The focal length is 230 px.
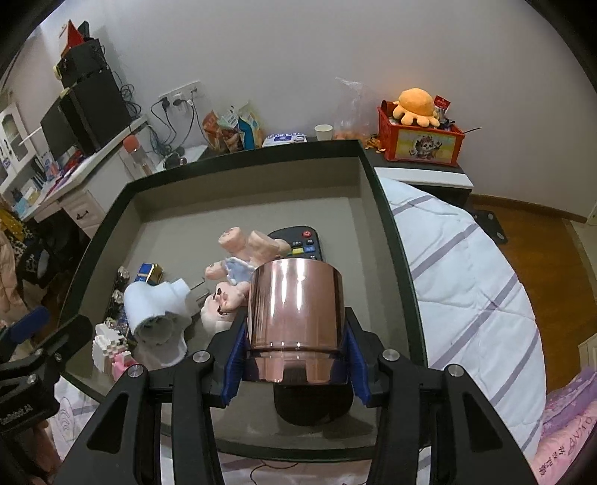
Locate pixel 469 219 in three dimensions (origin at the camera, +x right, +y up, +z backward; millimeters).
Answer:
(188, 39, -193)

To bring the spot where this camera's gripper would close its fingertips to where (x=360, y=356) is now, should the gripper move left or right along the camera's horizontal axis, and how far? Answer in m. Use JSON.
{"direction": "right", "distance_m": 0.024}

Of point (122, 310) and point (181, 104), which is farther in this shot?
point (181, 104)

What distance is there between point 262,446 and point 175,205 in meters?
0.264

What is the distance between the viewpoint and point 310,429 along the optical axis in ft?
0.371

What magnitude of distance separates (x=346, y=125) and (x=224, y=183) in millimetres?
803

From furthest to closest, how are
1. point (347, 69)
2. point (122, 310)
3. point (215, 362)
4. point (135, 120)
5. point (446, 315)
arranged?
point (135, 120) → point (347, 69) → point (122, 310) → point (446, 315) → point (215, 362)

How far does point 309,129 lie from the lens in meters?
0.938

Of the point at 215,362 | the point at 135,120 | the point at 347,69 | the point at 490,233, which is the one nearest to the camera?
the point at 215,362

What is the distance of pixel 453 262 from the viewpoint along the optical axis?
0.164 metres

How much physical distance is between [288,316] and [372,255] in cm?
11.4

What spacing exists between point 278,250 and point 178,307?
0.081 meters

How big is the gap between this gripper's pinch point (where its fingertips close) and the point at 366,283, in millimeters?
69

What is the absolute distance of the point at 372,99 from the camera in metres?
0.776

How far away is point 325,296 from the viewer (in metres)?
0.095

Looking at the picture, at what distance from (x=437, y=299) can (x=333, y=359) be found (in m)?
0.115

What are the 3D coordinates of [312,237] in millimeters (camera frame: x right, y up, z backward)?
(15, 15, -186)

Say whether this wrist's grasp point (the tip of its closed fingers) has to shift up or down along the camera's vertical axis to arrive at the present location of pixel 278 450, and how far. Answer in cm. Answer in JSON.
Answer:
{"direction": "down", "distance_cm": 6.0}

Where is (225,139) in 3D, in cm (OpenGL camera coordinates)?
(-29.9, 50.9, -88.5)

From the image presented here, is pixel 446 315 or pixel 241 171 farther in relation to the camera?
pixel 241 171

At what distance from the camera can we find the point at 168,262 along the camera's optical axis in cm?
21.1

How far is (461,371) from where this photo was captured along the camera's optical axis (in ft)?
0.194

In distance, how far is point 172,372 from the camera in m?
0.070

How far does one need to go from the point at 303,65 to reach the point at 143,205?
34.05 inches

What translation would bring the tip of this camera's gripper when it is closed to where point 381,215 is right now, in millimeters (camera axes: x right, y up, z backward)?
(60, 65, -22)

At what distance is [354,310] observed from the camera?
0.518ft

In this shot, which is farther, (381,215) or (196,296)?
(196,296)
